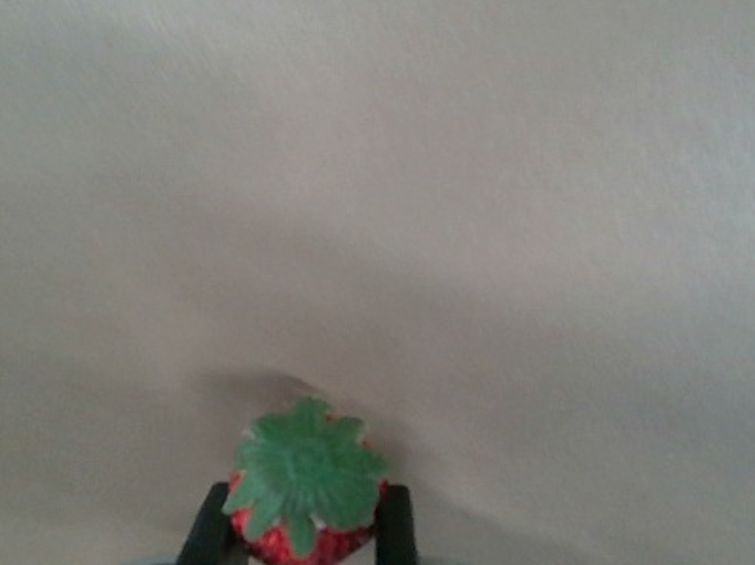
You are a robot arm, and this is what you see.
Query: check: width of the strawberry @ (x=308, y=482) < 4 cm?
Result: yep
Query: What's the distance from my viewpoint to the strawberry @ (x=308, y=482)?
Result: 13.3 cm
